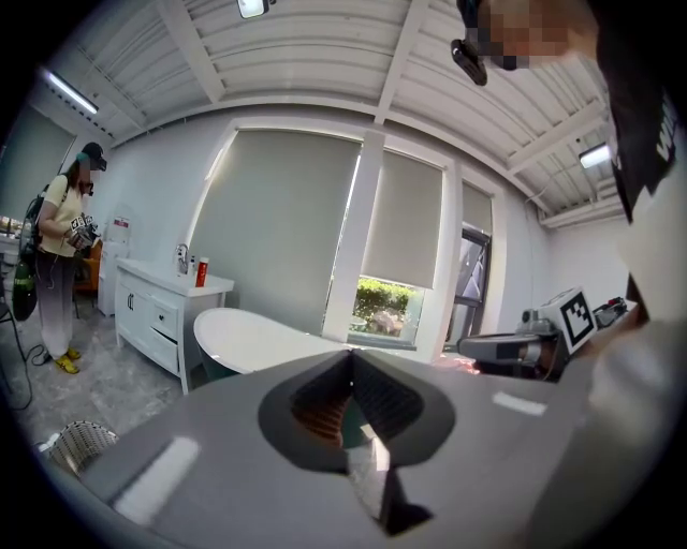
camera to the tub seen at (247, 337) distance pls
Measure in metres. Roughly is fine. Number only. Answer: 1.0
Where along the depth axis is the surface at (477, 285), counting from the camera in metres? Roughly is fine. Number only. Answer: 1.7
